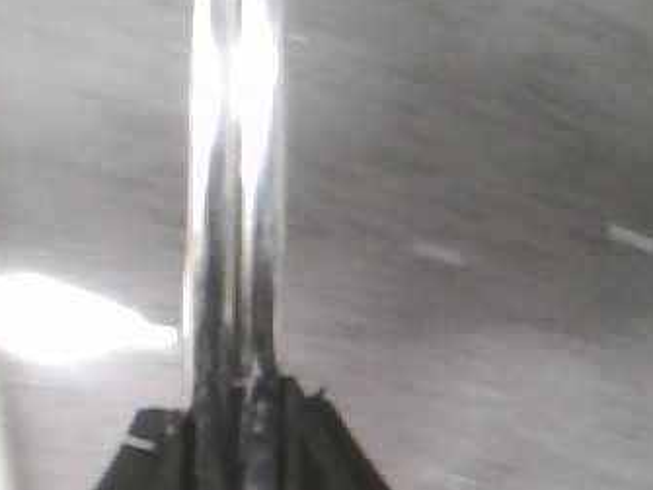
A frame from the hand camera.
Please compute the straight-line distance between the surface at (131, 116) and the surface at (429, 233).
Straight line: 6.4 centimetres.
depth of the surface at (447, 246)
It's 19.8 centimetres away.
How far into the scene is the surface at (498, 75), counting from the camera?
Looks like 19.2 centimetres.
